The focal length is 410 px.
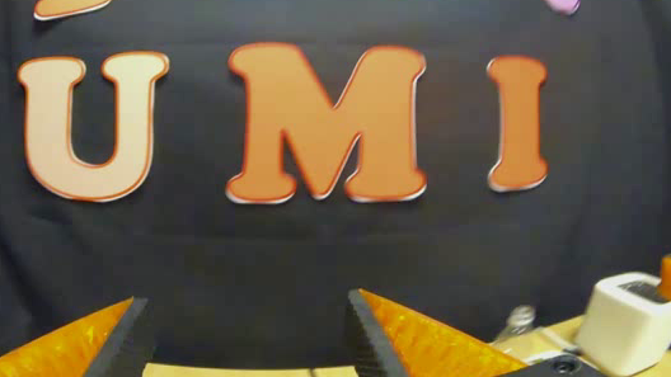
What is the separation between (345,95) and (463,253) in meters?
0.430

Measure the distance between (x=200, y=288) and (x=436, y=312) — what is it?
0.484m

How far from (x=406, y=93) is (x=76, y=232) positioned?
2.307 ft

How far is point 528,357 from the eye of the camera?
743 mm

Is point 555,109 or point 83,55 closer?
point 83,55

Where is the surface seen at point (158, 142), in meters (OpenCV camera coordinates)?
(-0.315, -0.088, 0.672)

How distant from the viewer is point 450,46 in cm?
72.2

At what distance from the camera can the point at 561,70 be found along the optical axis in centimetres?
76.8

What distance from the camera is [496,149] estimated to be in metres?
0.772

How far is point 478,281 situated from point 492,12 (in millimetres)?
625

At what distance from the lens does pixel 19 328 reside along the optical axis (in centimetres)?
68.2

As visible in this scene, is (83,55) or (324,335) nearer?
(83,55)

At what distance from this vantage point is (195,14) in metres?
0.658

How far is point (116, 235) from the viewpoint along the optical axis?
2.286 ft

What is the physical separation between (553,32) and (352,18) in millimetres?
469

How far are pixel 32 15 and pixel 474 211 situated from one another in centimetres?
104.1

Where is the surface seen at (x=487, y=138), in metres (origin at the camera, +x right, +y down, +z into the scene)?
(0.304, -0.097, 0.763)

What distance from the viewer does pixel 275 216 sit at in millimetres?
735

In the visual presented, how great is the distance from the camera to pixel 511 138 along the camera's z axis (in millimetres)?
771

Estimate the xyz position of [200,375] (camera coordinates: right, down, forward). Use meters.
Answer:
(-0.241, 0.447, 0.722)
